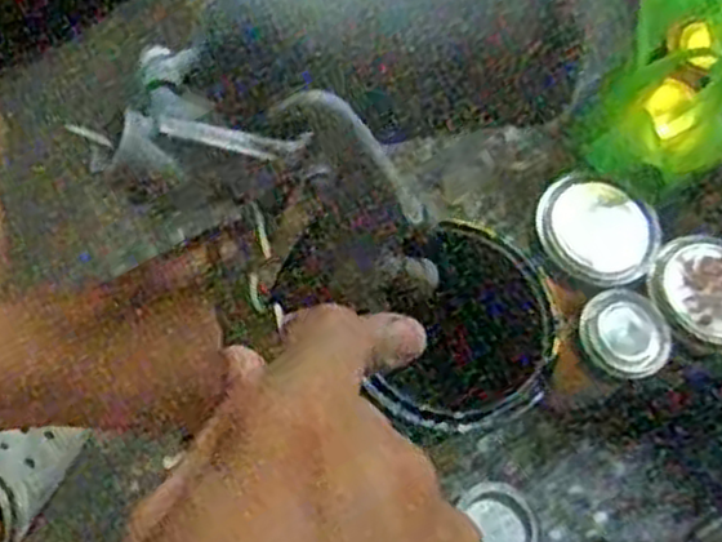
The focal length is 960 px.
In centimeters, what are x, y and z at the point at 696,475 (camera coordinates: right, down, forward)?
(28.3, 17.6, 87.0)

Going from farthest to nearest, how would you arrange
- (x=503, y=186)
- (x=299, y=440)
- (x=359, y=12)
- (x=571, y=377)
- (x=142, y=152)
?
(x=503, y=186) > (x=571, y=377) > (x=359, y=12) > (x=142, y=152) > (x=299, y=440)

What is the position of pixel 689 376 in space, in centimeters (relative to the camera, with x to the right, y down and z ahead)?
(27.1, 8.9, 85.4)

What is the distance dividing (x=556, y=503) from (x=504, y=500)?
4.20 inches

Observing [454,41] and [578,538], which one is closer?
[454,41]

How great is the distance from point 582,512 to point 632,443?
0.08 meters

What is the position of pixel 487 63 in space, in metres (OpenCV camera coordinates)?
(0.041, -0.069, 0.332)

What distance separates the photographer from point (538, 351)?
0.71 m

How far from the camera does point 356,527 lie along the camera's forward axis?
21.0cm

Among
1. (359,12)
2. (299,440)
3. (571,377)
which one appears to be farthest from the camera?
(571,377)

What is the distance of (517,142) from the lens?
1011 mm

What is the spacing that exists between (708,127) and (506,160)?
22.3 centimetres

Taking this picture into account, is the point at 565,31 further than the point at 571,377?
No

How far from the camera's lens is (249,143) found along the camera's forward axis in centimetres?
29.4

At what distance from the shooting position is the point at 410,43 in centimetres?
32.5

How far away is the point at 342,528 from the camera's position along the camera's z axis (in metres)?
0.21

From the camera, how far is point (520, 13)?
0.32 m

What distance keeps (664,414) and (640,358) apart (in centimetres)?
8.5

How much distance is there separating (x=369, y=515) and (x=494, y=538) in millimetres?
615

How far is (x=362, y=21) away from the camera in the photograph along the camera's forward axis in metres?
0.32

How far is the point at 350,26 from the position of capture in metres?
0.32

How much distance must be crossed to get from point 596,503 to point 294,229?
0.66 meters

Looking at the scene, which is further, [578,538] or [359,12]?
[578,538]
